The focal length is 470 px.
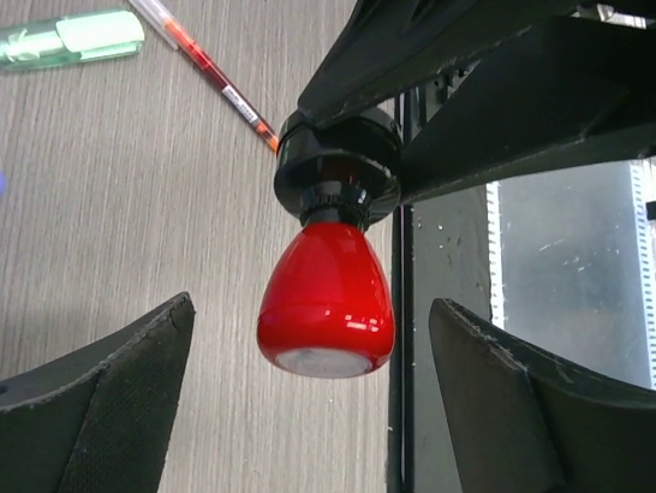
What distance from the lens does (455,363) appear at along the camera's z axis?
0.398 ft

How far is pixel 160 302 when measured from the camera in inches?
11.40

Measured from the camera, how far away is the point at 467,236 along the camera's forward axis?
467 mm

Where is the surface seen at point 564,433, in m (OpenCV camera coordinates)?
(0.035, 0.028, 0.070)

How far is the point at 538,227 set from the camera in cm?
54.3

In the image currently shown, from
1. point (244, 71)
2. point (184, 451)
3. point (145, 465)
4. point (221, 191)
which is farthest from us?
point (244, 71)

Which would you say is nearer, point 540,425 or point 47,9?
point 540,425

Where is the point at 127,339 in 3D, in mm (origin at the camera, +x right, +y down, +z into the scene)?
(-44, 21, 104)

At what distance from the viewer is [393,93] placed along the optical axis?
0.389 feet

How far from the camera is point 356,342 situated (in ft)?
0.36

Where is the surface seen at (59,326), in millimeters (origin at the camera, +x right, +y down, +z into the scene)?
(-147, 44, 256)

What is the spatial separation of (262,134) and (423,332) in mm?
216

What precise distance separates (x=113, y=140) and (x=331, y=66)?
20.4 centimetres

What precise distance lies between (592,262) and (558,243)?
79mm

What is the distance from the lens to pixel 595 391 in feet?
0.24

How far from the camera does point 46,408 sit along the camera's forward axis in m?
0.07

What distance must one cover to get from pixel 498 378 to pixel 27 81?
291mm

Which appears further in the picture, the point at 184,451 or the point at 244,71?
the point at 244,71

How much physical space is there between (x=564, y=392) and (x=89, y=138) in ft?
0.94

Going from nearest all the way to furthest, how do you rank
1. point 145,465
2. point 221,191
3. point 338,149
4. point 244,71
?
point 145,465 → point 338,149 → point 221,191 → point 244,71

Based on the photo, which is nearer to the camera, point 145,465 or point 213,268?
point 145,465

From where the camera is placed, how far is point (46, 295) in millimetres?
254

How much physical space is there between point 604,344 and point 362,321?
600 mm
